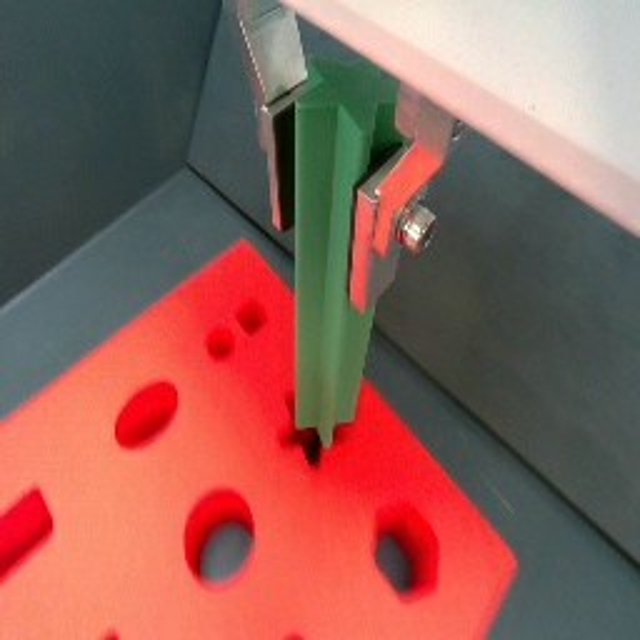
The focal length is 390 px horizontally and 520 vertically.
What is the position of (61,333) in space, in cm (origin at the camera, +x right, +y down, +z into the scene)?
(-19.4, 0.8, 29.9)

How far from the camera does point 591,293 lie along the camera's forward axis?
25.3 centimetres

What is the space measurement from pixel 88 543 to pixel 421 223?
0.19 m

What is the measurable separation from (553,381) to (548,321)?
3.1 cm

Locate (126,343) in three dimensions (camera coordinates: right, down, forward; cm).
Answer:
(-11.7, 1.1, 24.3)

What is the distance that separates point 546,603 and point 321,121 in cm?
25.7

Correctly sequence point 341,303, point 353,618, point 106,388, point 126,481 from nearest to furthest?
1. point 341,303
2. point 353,618
3. point 126,481
4. point 106,388

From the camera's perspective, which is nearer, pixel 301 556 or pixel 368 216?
pixel 368 216

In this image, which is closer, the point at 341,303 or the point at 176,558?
the point at 341,303

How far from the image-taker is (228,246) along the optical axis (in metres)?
0.35

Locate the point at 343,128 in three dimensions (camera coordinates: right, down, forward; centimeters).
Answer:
(1.0, -4.5, 12.2)

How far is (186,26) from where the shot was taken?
352 millimetres

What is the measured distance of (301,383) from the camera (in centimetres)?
19.5

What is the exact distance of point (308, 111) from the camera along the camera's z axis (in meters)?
0.12

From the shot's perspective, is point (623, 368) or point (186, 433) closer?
point (186, 433)

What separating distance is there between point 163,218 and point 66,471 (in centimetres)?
20.5

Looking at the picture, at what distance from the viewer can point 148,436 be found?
0.814ft

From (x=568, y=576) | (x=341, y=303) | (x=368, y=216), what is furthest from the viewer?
(x=568, y=576)

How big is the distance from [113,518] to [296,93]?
0.18 m

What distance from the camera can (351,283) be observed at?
5.74 inches

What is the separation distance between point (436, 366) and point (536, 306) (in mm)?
75

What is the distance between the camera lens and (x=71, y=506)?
0.20 metres

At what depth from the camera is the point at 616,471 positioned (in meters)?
0.25
